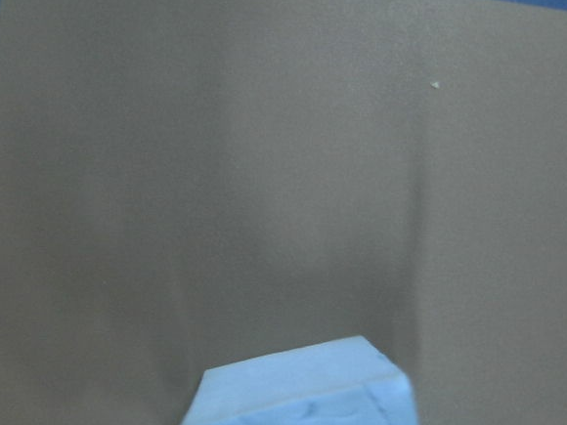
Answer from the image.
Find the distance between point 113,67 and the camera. About 0.178 m
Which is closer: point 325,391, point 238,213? Point 325,391
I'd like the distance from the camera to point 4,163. About 0.173 m
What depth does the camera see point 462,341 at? About 0.180 m
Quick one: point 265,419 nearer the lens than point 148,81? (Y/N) Y
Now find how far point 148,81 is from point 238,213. About 0.063 m
